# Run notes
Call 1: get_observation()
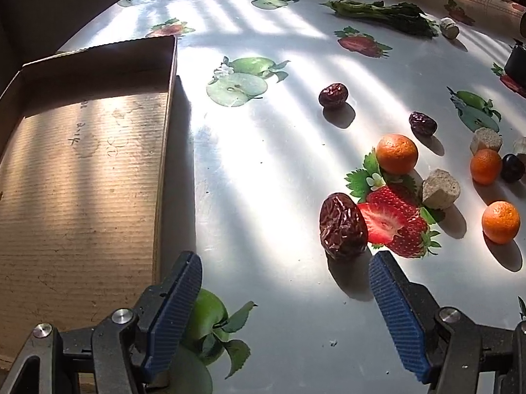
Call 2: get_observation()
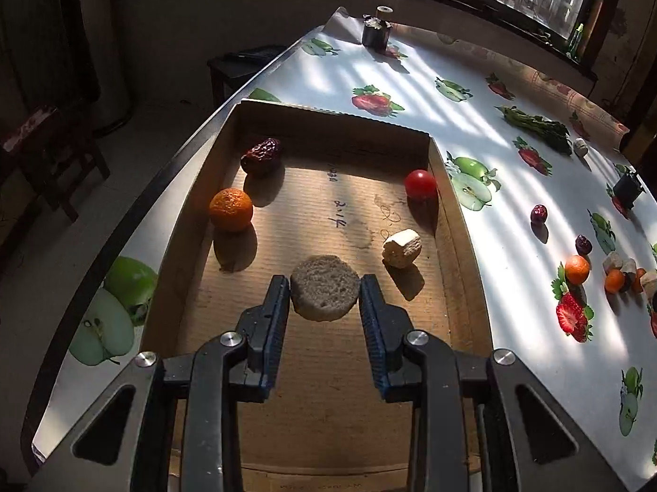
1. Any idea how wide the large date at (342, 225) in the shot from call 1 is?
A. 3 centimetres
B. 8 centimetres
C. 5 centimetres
A. 3 centimetres
